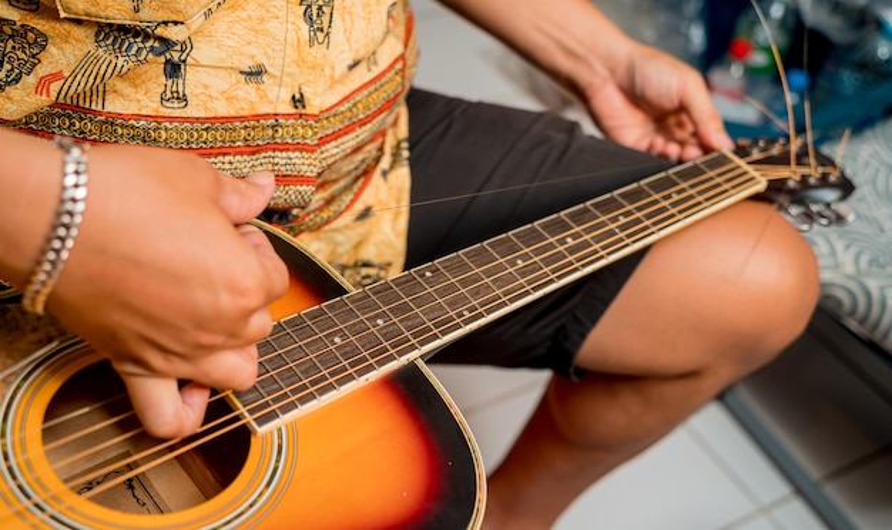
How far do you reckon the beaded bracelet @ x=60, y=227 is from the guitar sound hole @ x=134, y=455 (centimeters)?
13.6
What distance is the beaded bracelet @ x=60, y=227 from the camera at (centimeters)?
53.0
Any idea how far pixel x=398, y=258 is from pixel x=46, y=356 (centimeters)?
22.7
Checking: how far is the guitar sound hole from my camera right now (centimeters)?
61.5
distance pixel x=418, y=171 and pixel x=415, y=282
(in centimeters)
13.9
